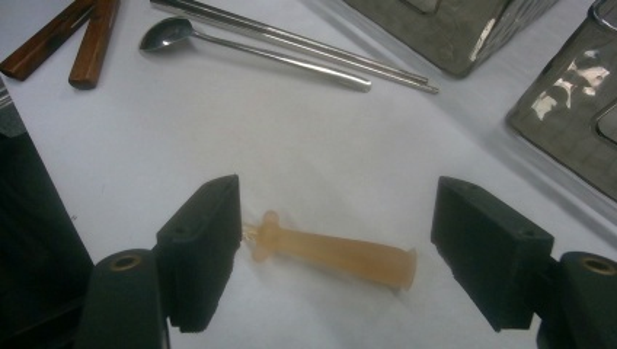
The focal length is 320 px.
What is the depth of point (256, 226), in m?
0.177
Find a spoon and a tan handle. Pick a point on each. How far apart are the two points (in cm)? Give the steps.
Spoon: at (172, 31), depth ≈ 23.4 cm
Tan handle: at (377, 262), depth ≈ 15.2 cm
Offset in the image plane ≈ 20.0 cm
Depth offset = 23.4 − 15.2 = 8.2 cm
Straight-line distance = √(offset in the image plane² + depth offset²) = √(20.0² + 8.2²) = 21.6 cm
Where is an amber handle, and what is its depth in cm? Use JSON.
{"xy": [41, 45], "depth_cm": 23.6}
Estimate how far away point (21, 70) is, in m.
0.228
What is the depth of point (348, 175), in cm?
18.8
